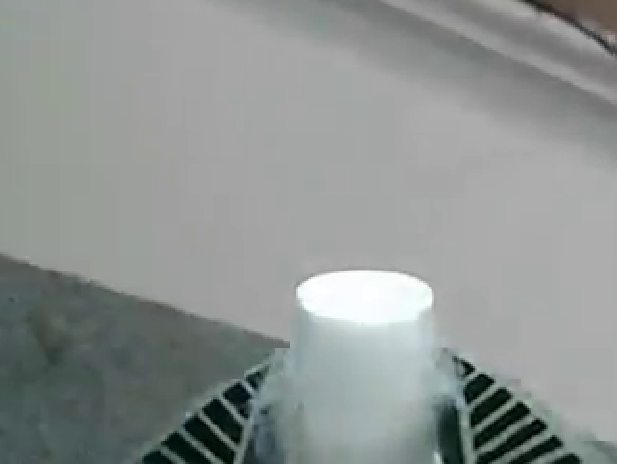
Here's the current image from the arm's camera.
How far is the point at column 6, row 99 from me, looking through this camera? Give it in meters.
0.487

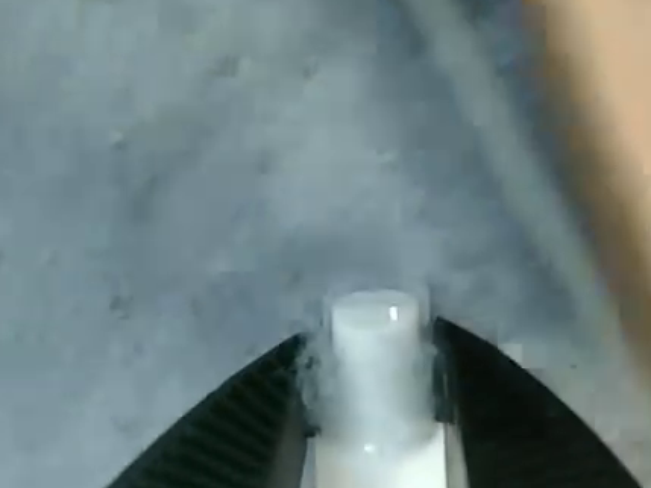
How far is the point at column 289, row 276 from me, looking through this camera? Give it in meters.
0.121

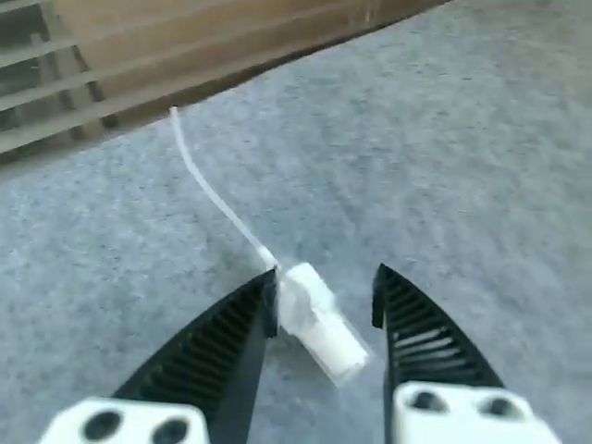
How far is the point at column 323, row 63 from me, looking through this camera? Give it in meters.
0.218

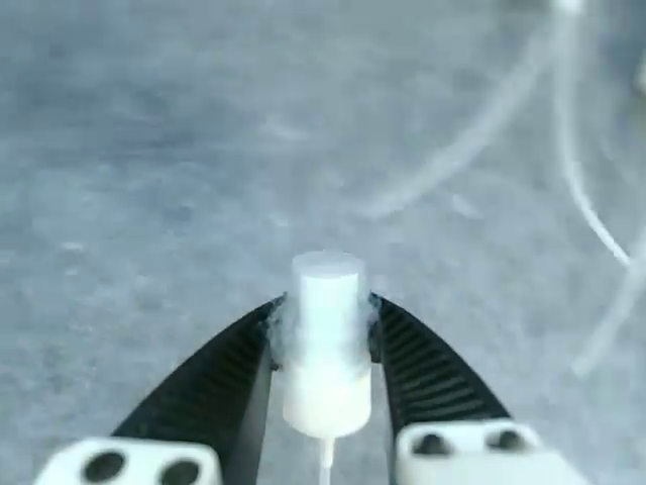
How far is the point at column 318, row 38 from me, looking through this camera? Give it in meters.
0.136

